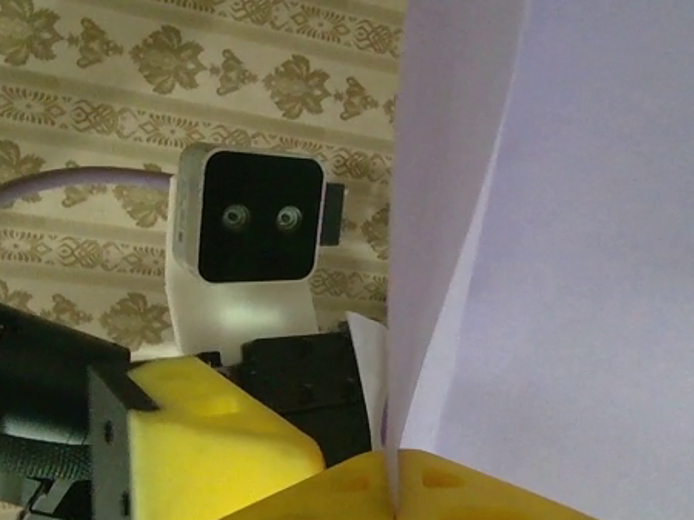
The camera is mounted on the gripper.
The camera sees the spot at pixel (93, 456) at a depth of 14.4 centimeters.
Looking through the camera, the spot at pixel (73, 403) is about 22.5 centimeters away.
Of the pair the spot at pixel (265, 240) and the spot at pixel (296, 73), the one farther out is the spot at pixel (296, 73).
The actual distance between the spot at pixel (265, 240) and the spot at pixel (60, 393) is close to 9.7 centimeters.
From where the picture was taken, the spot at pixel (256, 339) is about 20.2 centimeters away.
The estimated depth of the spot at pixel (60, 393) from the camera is 22.4 centimeters.
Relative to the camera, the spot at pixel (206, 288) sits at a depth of 20.2 centimeters.
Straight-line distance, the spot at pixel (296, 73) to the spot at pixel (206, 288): 50.5 centimeters.
